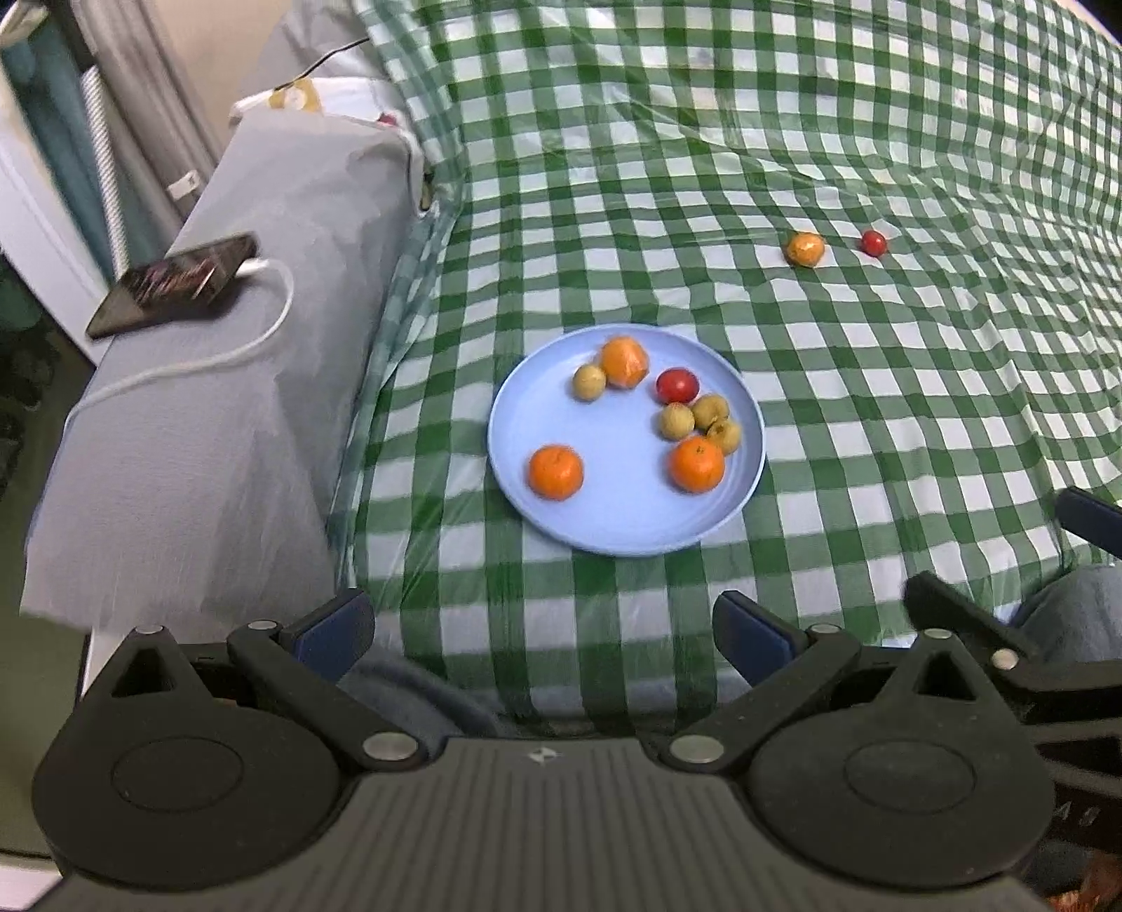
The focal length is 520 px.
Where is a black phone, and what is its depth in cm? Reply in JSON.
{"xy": [184, 286], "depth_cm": 27.6}
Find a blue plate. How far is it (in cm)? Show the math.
Position in the image: (629, 511)
Edge pixels: (487, 440), (764, 440)
Size in the image = 764 - 487 = 277 px
Physical size ≈ 19.5 cm
Distance = focal length × physical size / size in the image = 520 × 19.5 / 277 = 36.6 cm
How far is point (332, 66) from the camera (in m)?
0.459
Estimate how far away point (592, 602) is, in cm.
32.3
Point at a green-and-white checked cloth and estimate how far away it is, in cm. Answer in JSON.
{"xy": [629, 159], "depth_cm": 55.8}
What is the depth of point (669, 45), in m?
0.474
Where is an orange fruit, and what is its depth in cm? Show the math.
Position in the image: (555, 473)
Edge pixels: (527, 472), (583, 472)
Size in the image = 583 - 527 = 56 px
Physical size ≈ 3.7 cm
Distance = focal length × physical size / size in the image = 520 × 3.7 / 56 = 34.4 cm
